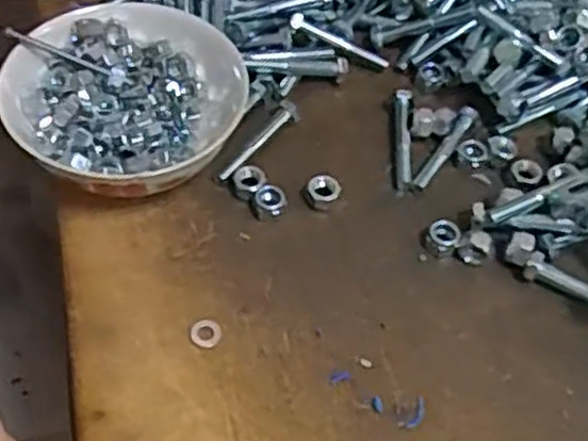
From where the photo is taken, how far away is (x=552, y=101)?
524mm

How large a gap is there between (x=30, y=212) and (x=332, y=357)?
0.727 m

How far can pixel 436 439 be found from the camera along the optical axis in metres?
0.385

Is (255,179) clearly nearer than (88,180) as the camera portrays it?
No

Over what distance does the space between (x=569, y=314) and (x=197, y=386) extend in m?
0.206

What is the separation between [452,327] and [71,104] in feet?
0.785

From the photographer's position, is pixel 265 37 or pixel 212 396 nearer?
pixel 212 396

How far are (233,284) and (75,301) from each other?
0.273 feet

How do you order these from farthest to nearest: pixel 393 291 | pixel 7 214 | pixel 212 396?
1. pixel 7 214
2. pixel 393 291
3. pixel 212 396

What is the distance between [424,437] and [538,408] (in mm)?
61

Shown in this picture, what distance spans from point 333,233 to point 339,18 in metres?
0.171

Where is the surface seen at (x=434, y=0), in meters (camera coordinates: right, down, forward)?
(0.095, -0.150, 0.542)

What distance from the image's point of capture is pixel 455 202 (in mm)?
483

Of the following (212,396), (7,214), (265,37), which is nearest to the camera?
(212,396)

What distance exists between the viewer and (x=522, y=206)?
0.453 m

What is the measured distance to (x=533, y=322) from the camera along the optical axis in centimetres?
43.4

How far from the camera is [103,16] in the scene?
474mm

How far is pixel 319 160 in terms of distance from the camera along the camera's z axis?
0.490 meters

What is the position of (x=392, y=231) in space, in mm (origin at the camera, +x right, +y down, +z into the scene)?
(57, 6, 462)

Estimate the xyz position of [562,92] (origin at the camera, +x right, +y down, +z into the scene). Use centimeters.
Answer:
(17.6, -8.4, 52.5)

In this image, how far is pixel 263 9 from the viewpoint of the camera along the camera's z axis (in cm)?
53.3

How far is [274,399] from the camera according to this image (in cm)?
39.1

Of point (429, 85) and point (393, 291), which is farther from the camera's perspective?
point (429, 85)
